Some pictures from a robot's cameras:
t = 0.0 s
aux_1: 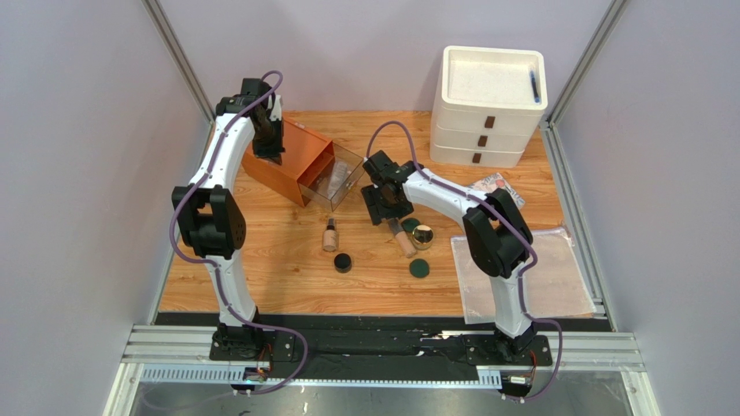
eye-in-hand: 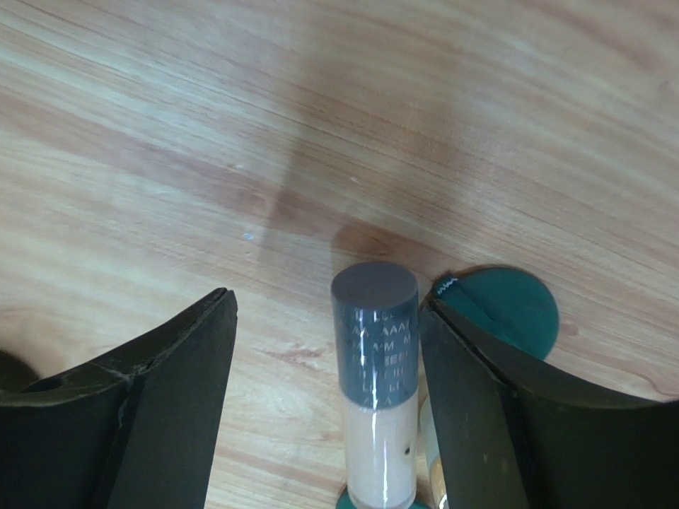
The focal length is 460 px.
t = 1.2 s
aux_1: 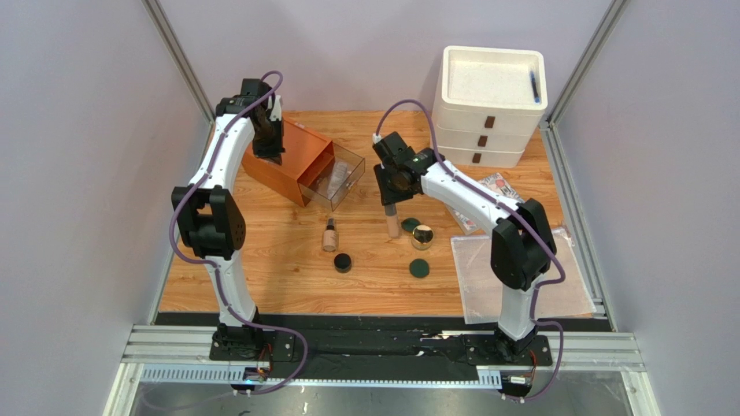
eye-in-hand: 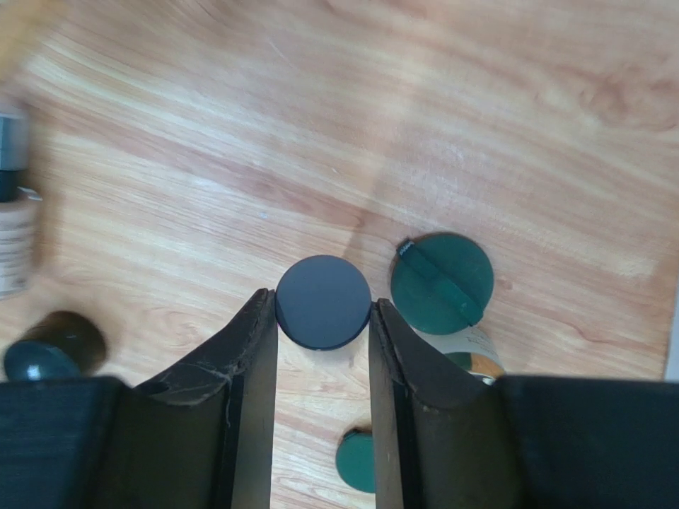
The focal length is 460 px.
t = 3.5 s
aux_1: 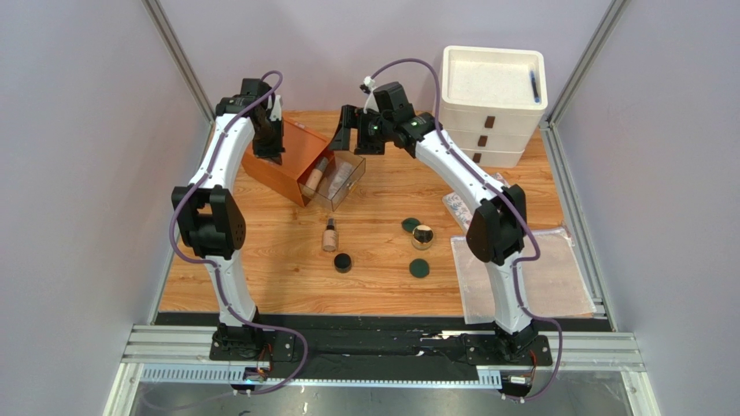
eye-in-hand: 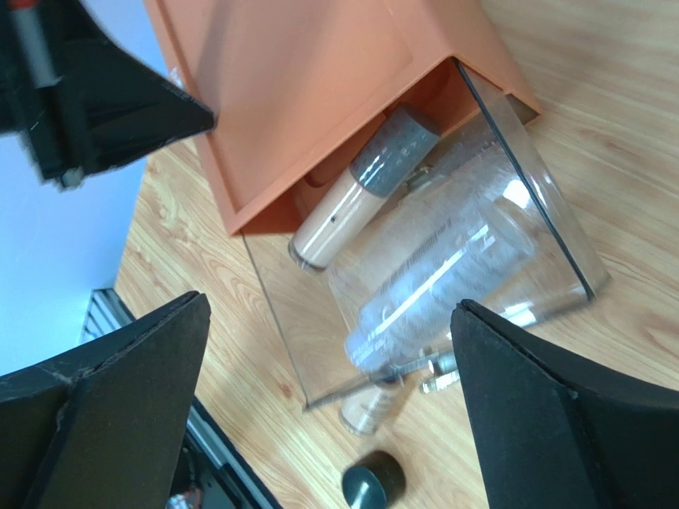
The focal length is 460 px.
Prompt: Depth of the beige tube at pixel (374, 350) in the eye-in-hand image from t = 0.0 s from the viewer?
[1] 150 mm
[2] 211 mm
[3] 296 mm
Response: [1]

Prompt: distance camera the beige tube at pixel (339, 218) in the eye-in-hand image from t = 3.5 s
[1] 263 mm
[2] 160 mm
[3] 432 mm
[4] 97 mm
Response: [1]

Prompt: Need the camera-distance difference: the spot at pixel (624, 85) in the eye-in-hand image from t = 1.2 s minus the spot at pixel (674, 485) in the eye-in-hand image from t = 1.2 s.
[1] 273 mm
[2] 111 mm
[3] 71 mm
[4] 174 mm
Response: [4]

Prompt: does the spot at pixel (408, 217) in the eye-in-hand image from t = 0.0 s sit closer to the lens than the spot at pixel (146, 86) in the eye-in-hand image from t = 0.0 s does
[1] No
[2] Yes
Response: [1]

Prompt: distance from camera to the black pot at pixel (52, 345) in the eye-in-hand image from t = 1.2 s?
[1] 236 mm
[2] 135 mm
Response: [1]

